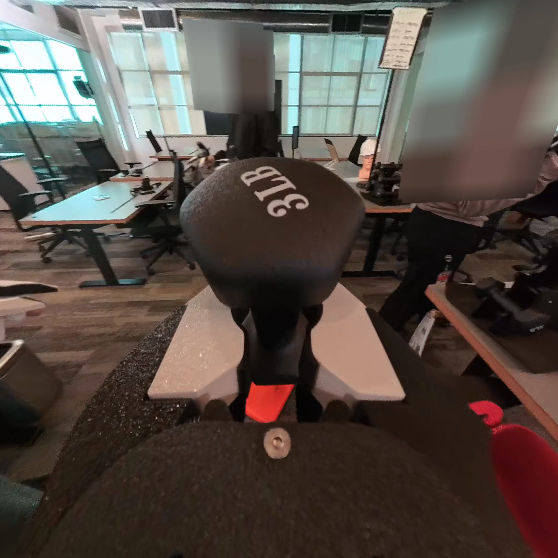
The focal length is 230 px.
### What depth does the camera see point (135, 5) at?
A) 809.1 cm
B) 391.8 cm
B

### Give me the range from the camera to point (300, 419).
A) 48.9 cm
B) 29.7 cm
B

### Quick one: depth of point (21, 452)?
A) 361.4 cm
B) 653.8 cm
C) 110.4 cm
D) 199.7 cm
C

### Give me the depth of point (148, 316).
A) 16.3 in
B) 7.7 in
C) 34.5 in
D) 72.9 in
D

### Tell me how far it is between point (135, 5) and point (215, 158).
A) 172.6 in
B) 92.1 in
A

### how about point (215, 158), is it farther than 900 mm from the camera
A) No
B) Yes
B

